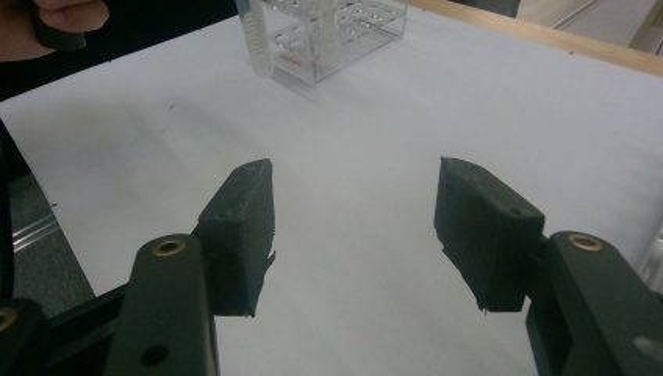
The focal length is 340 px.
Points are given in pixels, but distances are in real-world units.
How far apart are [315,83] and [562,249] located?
319 millimetres

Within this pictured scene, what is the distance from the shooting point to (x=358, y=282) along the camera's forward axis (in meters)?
0.21

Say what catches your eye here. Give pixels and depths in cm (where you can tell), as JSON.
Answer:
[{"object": "held tube", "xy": [255, 39], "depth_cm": 23.3}, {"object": "clear rack", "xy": [336, 30]}]

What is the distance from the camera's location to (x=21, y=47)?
21.1 cm

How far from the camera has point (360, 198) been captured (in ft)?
0.83

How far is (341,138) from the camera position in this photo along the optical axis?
30.1 cm

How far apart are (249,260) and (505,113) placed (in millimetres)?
308

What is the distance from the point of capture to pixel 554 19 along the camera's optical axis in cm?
196.8

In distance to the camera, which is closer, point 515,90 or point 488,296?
point 488,296

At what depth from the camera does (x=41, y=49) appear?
0.709 feet

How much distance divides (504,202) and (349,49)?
0.35 metres

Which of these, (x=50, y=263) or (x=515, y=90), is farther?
(x=50, y=263)

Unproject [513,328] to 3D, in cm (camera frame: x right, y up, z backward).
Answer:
(10.1, -7.7, -18.6)

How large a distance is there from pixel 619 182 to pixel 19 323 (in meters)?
0.33

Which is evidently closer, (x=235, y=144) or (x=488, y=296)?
(x=488, y=296)

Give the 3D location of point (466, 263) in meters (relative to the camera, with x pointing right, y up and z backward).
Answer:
(0.035, -0.020, -0.087)

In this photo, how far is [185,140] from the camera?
1.014ft

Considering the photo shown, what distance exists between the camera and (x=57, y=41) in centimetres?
20.9
